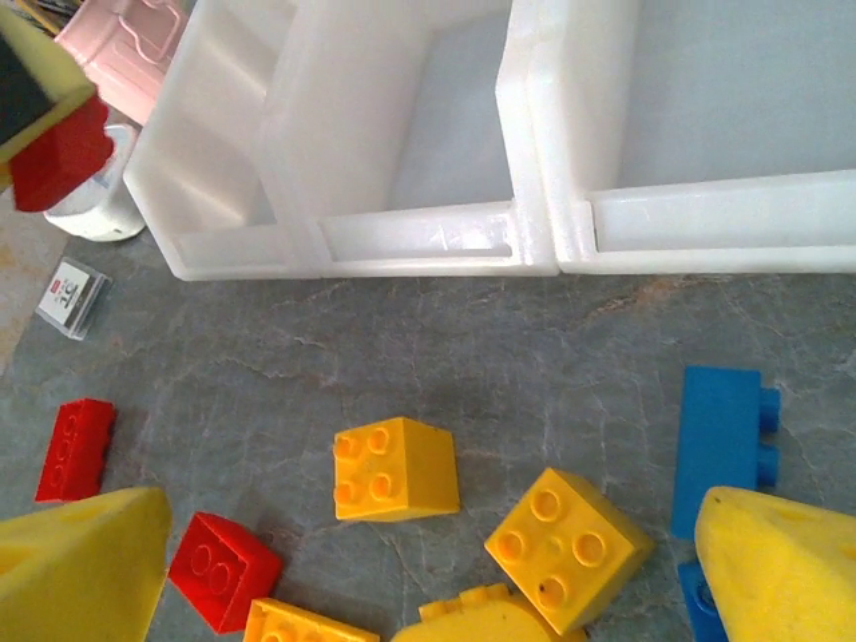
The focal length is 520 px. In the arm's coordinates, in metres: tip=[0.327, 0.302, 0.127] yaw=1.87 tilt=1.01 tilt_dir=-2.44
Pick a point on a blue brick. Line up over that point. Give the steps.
Blue brick: at (726, 411)
Where the gripper would land: (564, 530)
Error right in the image ≈ 0.047 m
Error up in the image ≈ 0.030 m
Image right, in the arm's axes = (cos(yaw), sin(yaw)) = (cos(1.87), sin(1.87)) = (-0.295, 0.956)
Image up, in the arm's axes = (-sin(yaw), cos(yaw)) = (-0.956, -0.295)
Move = error right × image right + error up × image up = 0.047 × (-0.295, 0.956) + 0.030 × (-0.956, -0.295) = (-0.043, 0.036) m
Target = tip + move = (0.327, 0.302) + (-0.043, 0.036) = (0.284, 0.338) m
Distance to move = √((-0.043)² + 0.036²) = 0.056 m
Lined up already (within 0.02 m)? 0.056 ≥ 0.02, so no
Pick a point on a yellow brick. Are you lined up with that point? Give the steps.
Yellow brick: at (396, 474)
Where the gripper would land: (564, 530)
Error right in the image ≈ -0.058 m
Error up in the image ≈ 0.020 m
Image right, in the arm's axes = (cos(yaw), sin(yaw)) = (cos(1.87), sin(1.87)) = (-0.295, 0.956)
Image up, in the arm's axes = (-sin(yaw), cos(yaw)) = (-0.956, -0.295)
Move = error right × image right + error up × image up = -0.058 × (-0.295, 0.956) + 0.020 × (-0.956, -0.295) = (-0.002, -0.061) m
Target = tip + move = (0.327, 0.302) + (-0.002, -0.061) = (0.325, 0.241) m
Distance to move = √((-0.002)² + (-0.061)²) = 0.061 m
Lined up (within 0.02 m)? 0.061 ≥ 0.02, so no
